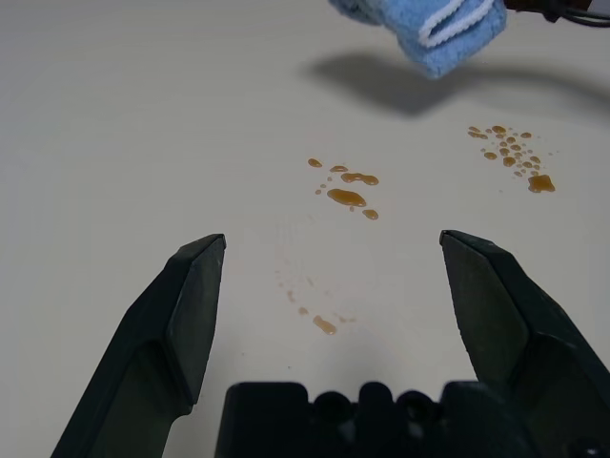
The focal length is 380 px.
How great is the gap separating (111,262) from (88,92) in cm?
24.6

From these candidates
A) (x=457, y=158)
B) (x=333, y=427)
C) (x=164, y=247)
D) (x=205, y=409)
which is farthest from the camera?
(x=457, y=158)

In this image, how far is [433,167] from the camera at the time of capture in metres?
0.320

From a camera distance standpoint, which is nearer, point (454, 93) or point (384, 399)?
point (384, 399)

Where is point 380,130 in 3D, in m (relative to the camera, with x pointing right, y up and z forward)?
(0.071, 0.095, 0.358)

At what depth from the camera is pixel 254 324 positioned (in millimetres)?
205

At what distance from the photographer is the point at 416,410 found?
62 millimetres

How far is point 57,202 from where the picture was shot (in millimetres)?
263

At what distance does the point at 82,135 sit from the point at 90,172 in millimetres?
58

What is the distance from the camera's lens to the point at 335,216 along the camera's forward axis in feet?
0.885

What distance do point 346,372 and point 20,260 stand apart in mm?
203

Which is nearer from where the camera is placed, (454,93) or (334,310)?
(334,310)

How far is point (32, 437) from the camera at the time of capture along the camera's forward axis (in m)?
0.160

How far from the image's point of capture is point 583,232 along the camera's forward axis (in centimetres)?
27.3

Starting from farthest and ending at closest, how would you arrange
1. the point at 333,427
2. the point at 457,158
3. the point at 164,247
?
the point at 457,158, the point at 164,247, the point at 333,427

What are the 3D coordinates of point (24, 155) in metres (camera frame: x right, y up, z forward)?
(-0.227, 0.060, 0.301)

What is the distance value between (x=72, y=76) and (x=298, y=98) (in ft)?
0.811

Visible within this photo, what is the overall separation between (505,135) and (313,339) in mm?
289

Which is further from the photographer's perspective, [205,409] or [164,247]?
[164,247]

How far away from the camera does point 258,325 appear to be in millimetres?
204

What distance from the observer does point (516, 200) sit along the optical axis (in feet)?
0.964

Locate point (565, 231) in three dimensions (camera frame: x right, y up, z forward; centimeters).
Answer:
(18.9, -0.1, 27.2)

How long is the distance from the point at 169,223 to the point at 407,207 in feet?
0.560
